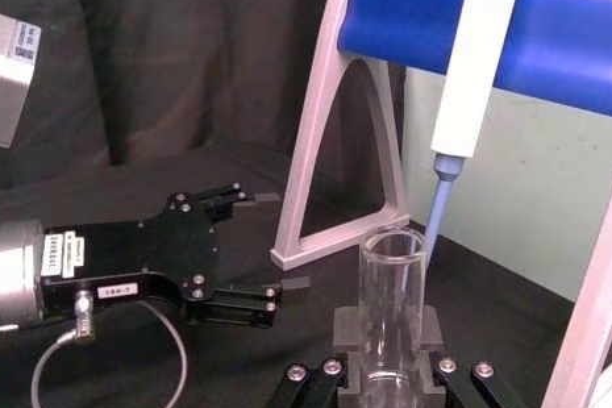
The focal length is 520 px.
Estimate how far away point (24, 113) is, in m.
0.622
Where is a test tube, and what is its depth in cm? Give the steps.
Pixel: (394, 252)
Opposite edges: (361, 327), (420, 327)
Apparent size = 420 - 361 = 59 px
Actual size ≈ 1.6 cm
Distance from the camera = focal length * actual size / apparent size = 520 * 1.6 / 59 = 14.1 cm
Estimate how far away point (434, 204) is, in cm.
34.8
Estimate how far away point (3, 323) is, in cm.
27.5
